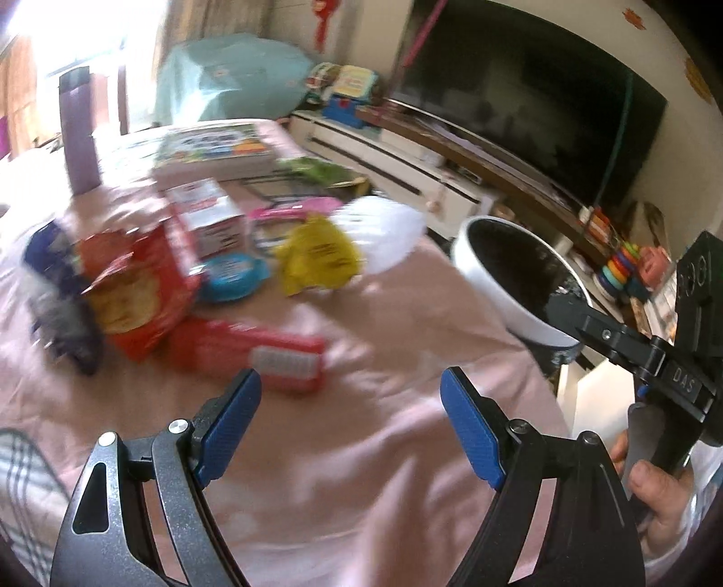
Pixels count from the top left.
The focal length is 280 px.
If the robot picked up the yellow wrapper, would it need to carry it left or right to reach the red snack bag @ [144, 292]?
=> Left
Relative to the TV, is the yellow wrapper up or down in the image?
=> Down
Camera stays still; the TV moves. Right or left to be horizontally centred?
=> Left
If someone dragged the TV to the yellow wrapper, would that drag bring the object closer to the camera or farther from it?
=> Closer
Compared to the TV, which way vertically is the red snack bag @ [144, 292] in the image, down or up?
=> Down
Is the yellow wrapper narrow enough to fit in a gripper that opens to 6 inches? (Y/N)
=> Y
